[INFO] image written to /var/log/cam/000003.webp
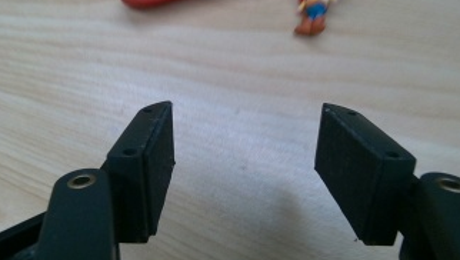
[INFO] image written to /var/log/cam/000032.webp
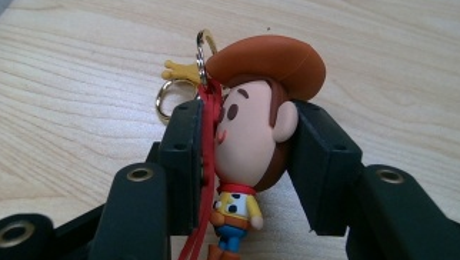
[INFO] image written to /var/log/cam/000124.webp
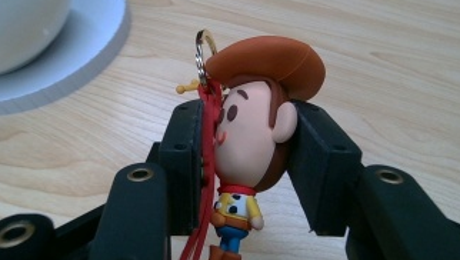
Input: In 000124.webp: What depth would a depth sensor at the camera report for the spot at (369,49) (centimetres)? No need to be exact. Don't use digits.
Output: Twenty-four centimetres
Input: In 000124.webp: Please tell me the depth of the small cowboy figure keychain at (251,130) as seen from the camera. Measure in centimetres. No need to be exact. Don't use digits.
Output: Nine centimetres
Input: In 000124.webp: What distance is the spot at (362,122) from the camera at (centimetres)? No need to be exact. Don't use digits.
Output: Twenty centimetres
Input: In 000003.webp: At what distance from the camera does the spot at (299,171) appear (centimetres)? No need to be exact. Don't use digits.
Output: Thirteen centimetres
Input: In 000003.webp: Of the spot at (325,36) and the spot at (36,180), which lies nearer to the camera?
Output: The spot at (36,180)
